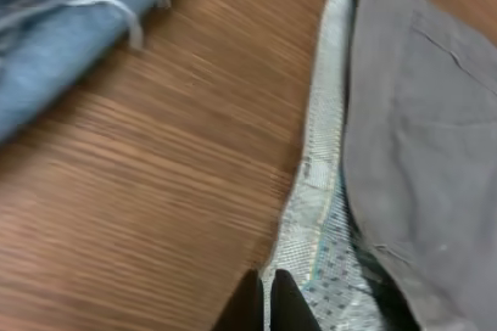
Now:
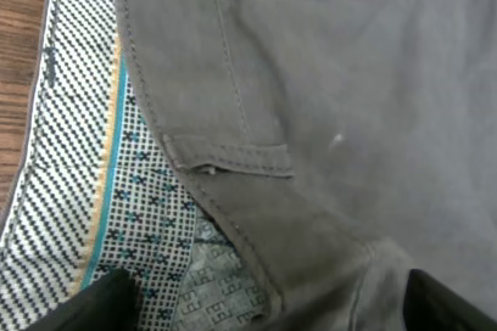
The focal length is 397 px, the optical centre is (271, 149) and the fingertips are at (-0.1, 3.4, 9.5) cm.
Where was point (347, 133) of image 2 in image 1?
[448, 245]
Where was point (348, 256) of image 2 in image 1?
[453, 320]
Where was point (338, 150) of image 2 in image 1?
[441, 255]
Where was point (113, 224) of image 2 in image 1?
[320, 265]
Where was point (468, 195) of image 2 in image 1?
out of view
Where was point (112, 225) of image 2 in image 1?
[319, 266]
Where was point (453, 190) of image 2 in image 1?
out of view
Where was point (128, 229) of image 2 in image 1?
[326, 270]
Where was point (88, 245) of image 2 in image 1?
[309, 273]
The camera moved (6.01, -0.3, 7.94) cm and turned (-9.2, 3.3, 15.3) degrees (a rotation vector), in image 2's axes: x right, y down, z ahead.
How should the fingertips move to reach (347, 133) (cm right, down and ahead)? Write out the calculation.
Same point in image 1: (448, 245)
Lens distortion: small
With the camera's turn undone = (448, 245) rotated by (9.2, -3.3, -15.3) degrees = (429, 134)
Shift in x = 429 - 347 = 82 px
Pixels from centre = 429 - 271 = 158 px
Depth = (focal length * move right - pixels from centre * move ahead) / shift = (397 * 6.01 - 158 * 7.94) / 82 = (2385.97 - 1254.52) / 82 = 1131.45 / 82 = 13.8 cm
Right of the camera = (x - centre x) * depth / focal length = (347 - 271) * 13.8 / 397 = 2.6 cm
Down from the camera = (y - centre y) * depth / focal length = (133 - 149) * 13.8 / 397 = -0.6 cm
From the fingertips = (right, down, depth) - fingertips = (2.6, -0.6, 13.8) - (-0.1, 3.4, 9.5) = (2.7, -4.0, 4.3) cm
Between the fingers? no
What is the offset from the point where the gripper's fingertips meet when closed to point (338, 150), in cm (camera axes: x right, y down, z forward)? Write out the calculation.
Same point in image 1: (441, 255)
Lens distortion: small
With the camera's turn undone = (441, 255) rotated by (9.2, -3.3, -15.3) degrees = (424, 145)
Shift in x = 424 - 338 = 86 px
Pixels from centre = 424 - 271 = 153 px
Depth = (focal length * move right - pixels from centre * move ahead) / shift = (397 * 6.01 - 153 * 7.94) / 86 = (2385.97 - 1214.82) / 86 = 1171.15 / 86 = 13.6 cm
Right of the camera = (x - centre x) * depth / focal length = (338 - 271) * 13.6 / 397 = 2.3 cm
Down from the camera = (y - centre y) * depth / focal length = (150 - 149) * 13.6 / 397 = 0.0 cm
From the fingertips = (right, down, depth) - fingertips = (2.3, 0.0, 13.6) - (-0.1, 3.4, 9.5) = (2.4, -3.4, 4.1) cm
Between the fingers? no
